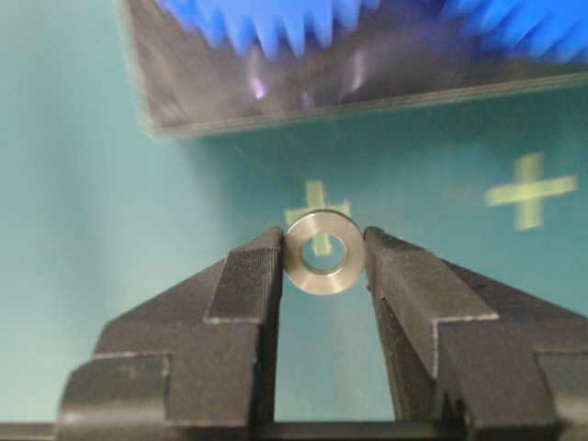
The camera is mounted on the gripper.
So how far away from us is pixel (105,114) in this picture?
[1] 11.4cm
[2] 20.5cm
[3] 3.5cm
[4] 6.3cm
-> 2
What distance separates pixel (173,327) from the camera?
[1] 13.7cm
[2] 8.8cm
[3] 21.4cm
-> 2
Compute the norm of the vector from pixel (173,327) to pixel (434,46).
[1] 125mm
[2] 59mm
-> 1
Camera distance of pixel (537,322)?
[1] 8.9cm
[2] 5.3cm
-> 1
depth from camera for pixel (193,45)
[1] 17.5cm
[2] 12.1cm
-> 1
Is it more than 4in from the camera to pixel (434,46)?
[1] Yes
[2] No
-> 1
